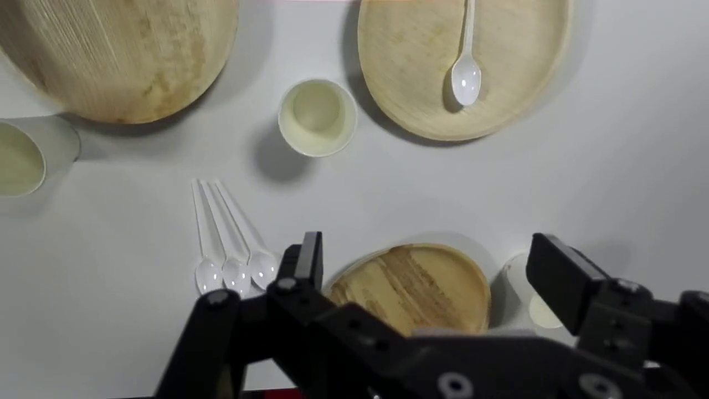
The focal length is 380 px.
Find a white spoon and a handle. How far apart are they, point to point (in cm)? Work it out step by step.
White spoon: at (262, 261), depth ≈ 50.8 cm
Handle: at (232, 241), depth ≈ 50.2 cm
Difference in the image plane ≈ 4.6 cm
Depth difference = 50.8 - 50.2 = 0.6 cm
Total distance = √(difference in the image plane² + depth difference²) = √(4.6² + 0.6²) = 4.6 cm
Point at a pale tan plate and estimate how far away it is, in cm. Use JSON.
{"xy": [410, 29], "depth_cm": 42.9}
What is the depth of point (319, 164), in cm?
47.8
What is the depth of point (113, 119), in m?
0.406
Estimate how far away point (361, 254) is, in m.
0.528
